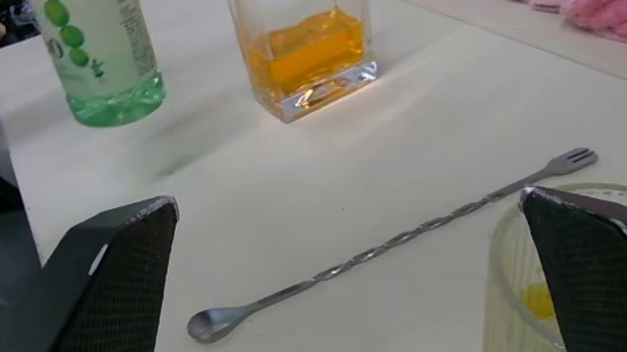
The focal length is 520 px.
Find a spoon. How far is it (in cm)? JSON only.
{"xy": [214, 323], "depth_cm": 26.2}
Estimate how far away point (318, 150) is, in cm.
36.2
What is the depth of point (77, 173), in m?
0.39
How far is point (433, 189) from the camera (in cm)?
31.1
